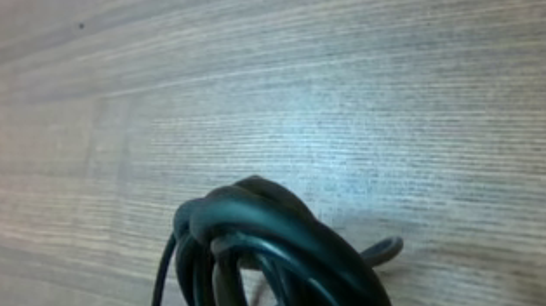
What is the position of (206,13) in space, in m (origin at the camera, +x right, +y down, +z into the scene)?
(-0.034, -0.075, 0.326)

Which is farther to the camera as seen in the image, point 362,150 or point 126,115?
point 126,115

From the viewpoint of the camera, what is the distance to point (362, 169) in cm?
23.0

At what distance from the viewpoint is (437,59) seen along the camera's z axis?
21.9 centimetres

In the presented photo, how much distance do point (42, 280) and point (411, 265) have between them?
0.260m

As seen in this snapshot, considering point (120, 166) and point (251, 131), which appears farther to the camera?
point (120, 166)

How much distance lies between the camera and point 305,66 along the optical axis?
10.49 inches

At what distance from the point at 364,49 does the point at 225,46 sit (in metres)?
0.090

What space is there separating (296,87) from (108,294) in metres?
0.160

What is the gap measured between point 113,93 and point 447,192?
23.6cm

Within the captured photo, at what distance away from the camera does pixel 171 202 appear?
1.008 feet

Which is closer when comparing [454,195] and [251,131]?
[454,195]

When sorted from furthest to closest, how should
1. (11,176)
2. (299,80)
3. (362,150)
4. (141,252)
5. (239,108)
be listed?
(11,176)
(141,252)
(239,108)
(299,80)
(362,150)

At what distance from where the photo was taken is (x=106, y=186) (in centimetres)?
34.9

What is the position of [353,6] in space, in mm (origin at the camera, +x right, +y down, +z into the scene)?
(37, -65, 256)

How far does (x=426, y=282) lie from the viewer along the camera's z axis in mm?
198

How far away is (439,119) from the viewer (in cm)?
21.2

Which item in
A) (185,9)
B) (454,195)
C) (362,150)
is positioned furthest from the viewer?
(185,9)

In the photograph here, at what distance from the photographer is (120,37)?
37.9 centimetres

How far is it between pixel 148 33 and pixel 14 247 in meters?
0.173

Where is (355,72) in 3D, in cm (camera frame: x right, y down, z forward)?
(3.6, -3.5, 24.6)

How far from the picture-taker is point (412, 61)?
0.227 m

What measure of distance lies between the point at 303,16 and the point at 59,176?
0.668 ft
